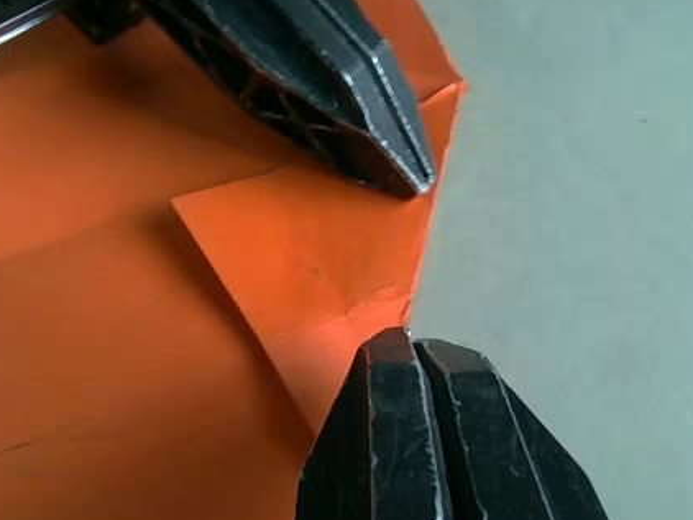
Depth comparison of the spot at <84, 456> and the spot at <442, 294>: the farther is the spot at <442, 294>.
The distance from the camera to the spot at <427, 419> is 70 mm.
Seen from the camera, the spot at <619, 191> lies at a depth of 147 mm.
distance from the spot at <537, 86> to the spot at <598, 394> is roughly 85 mm
A straight line from the spot at <619, 191> to the spot at <35, 192> would be 127 mm long.
distance from the spot at <84, 456> to the spot at <427, 419> is roughly 62 mm
The distance from the camera to the spot at <537, 86> comes out to 165 mm.
The spot at <35, 192> has a depth from the camera of 132 mm.
